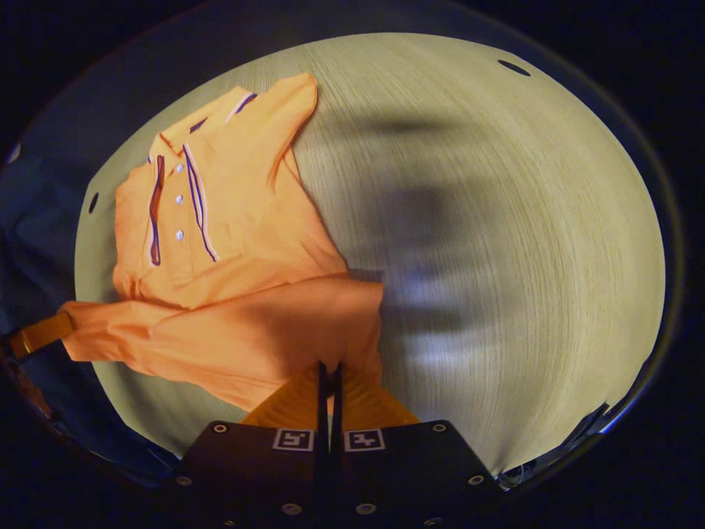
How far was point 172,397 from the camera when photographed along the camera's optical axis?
0.17 metres

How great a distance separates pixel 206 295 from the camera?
15.7 centimetres

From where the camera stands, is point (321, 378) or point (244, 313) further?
point (244, 313)

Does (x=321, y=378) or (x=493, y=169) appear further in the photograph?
(x=493, y=169)

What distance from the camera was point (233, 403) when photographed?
0.486 feet

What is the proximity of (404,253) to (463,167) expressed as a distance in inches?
3.49

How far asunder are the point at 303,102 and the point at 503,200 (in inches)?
7.53

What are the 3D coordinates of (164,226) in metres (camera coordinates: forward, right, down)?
(0.173, -0.182, -0.045)

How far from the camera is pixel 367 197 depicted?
15.4 cm

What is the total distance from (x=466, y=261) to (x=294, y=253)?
11.4cm

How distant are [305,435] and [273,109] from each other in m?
0.26

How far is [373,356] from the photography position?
5.38 inches

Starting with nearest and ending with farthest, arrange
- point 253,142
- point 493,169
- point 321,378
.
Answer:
point 321,378 < point 493,169 < point 253,142

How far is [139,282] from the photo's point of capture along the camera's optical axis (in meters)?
0.17

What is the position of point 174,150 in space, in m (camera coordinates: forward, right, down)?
(0.187, -0.206, -0.159)

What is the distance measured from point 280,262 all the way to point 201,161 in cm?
14.7

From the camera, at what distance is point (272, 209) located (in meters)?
0.15

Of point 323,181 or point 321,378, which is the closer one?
point 321,378

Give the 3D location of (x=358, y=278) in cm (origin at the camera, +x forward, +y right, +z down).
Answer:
(14.9, 0.4, 1.0)

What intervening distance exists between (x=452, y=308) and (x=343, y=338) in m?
0.07

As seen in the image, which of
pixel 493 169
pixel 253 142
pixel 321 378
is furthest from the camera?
pixel 253 142

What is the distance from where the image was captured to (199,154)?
0.17m

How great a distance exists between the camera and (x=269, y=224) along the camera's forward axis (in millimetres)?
153
